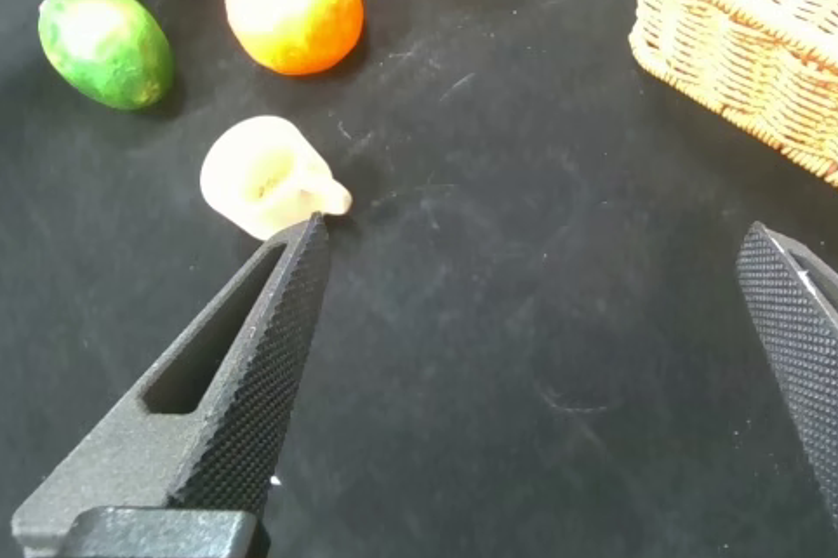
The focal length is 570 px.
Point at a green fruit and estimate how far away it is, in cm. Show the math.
Location: (106, 49)
Endpoints: (69, 83), (143, 9)
Span in the image = √((143 - 69)² + (83 - 9)²) = 105 px
Actual span ≈ 6.0 cm
Depth = focal length · actual span / span in the image = 570 · 6.0 / 105 = 32.6 cm
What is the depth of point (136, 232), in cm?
32.4
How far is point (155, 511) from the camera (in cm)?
6.7
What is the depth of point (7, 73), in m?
0.401
